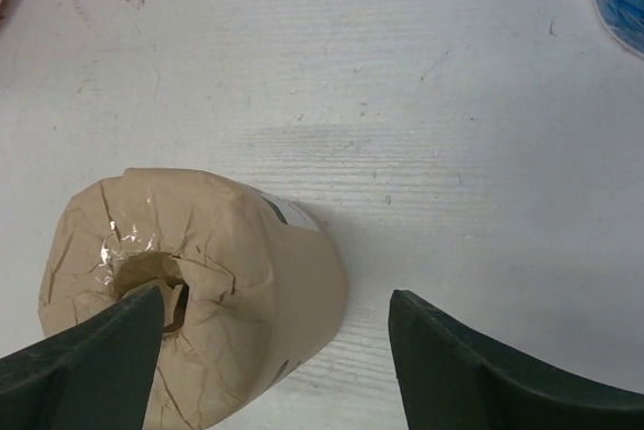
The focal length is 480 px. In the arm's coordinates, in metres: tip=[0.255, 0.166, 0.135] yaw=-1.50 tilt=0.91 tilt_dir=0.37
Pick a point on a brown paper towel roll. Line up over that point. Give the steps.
Brown paper towel roll: at (194, 293)
Going straight down, the gripper lands at: (360, 266)
Gap right in the image ≈ -0.036 m
Gap up in the image ≈ -0.003 m
Image right, in the arm's axes = (cos(yaw), sin(yaw)) = (cos(-1.50), sin(-1.50)) = (0.071, -0.997)
Image up, in the arm's axes = (-sin(yaw), cos(yaw)) = (0.997, 0.071)
Move = gap right · image right + gap up · image up = -0.036 · (0.071, -0.997) + (-0.003) · (0.997, 0.071) = (-0.006, 0.036) m
New position = tip + move = (0.255, 0.166) + (-0.006, 0.036) = (0.249, 0.202) m
Distance to move = √((-0.006)² + 0.036²) = 0.036 m
Lined up before moving (within 0.02 m)? 0.036 ≥ 0.02, so no
